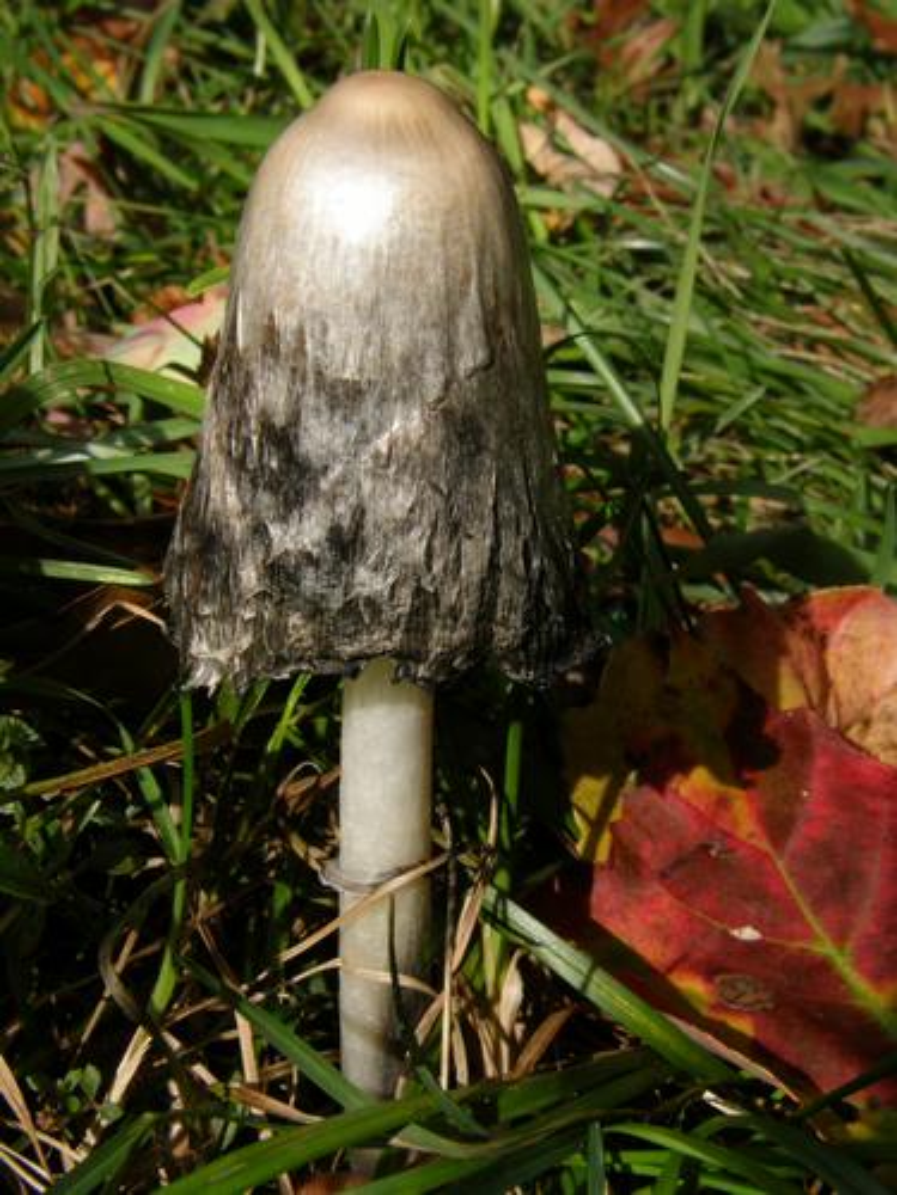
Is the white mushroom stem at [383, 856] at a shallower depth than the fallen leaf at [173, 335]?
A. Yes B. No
A
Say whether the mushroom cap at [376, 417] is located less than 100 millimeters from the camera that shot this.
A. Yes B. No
B
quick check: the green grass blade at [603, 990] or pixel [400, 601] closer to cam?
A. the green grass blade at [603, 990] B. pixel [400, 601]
B
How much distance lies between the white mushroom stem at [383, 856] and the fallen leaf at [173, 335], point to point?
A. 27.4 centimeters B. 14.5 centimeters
B
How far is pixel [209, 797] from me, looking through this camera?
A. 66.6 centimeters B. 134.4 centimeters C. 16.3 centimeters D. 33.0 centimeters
D
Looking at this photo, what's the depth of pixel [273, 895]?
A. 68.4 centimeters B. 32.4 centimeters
B
